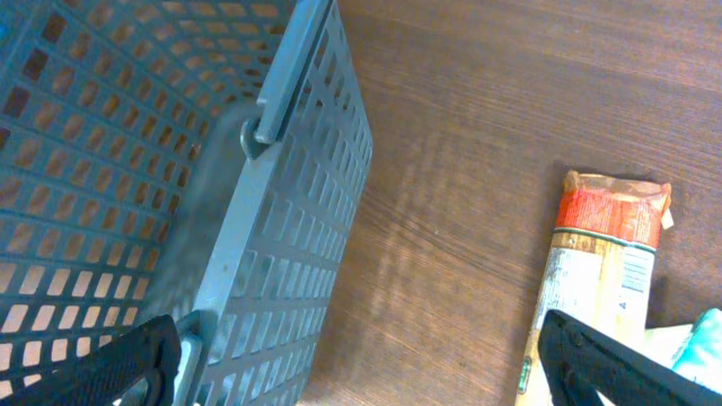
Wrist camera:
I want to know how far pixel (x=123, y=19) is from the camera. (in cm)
33.0 centimeters or so.
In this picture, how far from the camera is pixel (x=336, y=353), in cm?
That's 41.0 centimeters.
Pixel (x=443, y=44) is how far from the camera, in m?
0.482 meters from the camera.
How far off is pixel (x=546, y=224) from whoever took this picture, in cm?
It's 38.7 centimeters away.
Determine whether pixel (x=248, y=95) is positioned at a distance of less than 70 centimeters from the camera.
Yes
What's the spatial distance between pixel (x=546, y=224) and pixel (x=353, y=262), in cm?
Roughly 21.6 centimeters.
